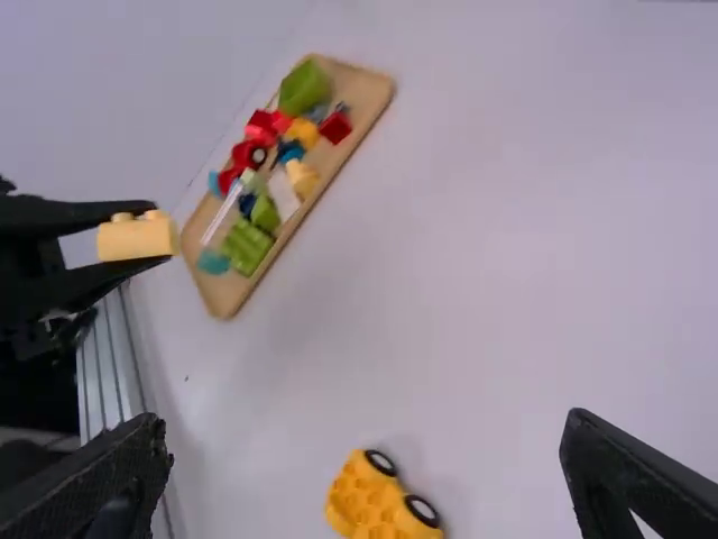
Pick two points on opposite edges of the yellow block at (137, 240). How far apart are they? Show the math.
Real span ~ 1.9 cm
Opposite edges: (135, 220), (139, 257)
Span in the image = sqrt((139 - 135)**2 + (257 - 220)**2) = 37 px
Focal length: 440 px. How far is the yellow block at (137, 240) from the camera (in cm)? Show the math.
Distance from the camera = focal length * real span / span in the image = 440 * 1.9 / 37 = 22.6 cm
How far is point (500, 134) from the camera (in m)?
0.40
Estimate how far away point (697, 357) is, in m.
0.25
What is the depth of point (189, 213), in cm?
78.9
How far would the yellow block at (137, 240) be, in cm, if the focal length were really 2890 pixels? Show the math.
Distance from the camera = focal length * real span / span in the image = 2890 * 1.9 / 37 = 148.4 cm
